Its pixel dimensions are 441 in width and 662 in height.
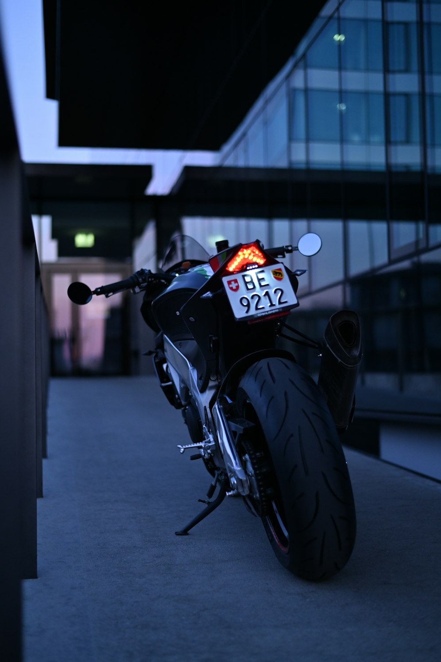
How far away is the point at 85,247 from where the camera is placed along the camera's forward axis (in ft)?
73.2

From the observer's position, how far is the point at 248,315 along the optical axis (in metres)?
2.87

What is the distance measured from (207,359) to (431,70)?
581 centimetres

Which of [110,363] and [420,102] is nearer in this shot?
[420,102]

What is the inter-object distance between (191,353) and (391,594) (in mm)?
1587

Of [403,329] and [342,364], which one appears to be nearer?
[342,364]

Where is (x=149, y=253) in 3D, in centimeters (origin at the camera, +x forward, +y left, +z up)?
(2274, 222, 243)

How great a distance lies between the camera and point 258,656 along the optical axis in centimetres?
215

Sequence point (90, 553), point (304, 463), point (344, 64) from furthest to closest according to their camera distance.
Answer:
point (344, 64), point (90, 553), point (304, 463)

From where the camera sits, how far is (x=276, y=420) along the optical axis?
9.05 ft

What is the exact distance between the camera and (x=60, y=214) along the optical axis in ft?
73.7

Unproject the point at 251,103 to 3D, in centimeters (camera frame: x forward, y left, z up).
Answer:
(1447, -62, 453)

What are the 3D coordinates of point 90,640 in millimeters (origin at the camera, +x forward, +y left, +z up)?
(2291, 410, -974)

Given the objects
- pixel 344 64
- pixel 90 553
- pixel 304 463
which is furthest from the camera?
pixel 344 64

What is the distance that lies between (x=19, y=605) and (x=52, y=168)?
20.2 meters

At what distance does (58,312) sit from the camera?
2235 centimetres

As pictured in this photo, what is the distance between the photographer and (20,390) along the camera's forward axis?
2065 millimetres

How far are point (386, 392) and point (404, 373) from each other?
36 cm

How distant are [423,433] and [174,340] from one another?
2.41 meters

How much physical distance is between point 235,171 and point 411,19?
312 inches

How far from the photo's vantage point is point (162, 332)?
4270 mm

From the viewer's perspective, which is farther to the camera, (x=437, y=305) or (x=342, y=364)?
(x=437, y=305)

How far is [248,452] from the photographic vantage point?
9.44 feet
